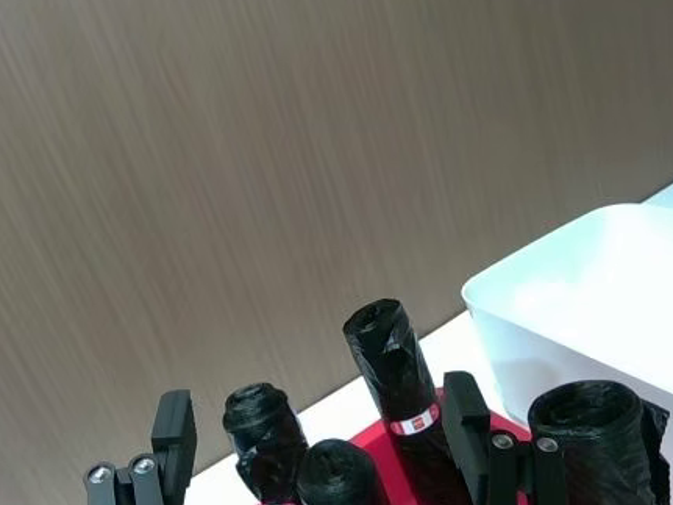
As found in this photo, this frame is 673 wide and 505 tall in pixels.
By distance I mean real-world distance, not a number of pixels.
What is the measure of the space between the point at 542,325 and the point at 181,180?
0.340m

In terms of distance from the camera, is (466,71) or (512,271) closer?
(512,271)

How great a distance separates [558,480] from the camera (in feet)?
0.512

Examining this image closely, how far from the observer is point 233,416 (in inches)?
14.31

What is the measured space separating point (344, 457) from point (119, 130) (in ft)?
1.074

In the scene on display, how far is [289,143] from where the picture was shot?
56.2cm

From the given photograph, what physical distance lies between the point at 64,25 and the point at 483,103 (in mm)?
425

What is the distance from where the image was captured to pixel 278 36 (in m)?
0.535

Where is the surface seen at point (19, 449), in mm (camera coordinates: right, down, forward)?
(-259, 161, 497)

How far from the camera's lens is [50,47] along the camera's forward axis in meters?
0.448

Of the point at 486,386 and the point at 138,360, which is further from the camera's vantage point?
the point at 486,386

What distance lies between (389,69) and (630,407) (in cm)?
41.0

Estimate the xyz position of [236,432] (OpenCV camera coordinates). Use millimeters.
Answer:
(-58, 103, 361)

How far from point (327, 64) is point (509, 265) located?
0.797 ft

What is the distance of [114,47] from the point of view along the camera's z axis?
18.50 inches

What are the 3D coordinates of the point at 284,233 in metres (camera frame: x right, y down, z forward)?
(-0.049, -0.018, 0.579)

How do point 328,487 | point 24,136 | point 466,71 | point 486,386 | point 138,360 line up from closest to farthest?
point 328,487, point 24,136, point 138,360, point 486,386, point 466,71

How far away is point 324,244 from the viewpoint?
60.2cm

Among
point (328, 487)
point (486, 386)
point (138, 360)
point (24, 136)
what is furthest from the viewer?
point (486, 386)

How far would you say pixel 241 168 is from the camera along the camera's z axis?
0.544 meters

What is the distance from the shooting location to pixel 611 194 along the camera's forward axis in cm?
79.0

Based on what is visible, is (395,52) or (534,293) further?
(395,52)

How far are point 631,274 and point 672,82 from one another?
358 millimetres
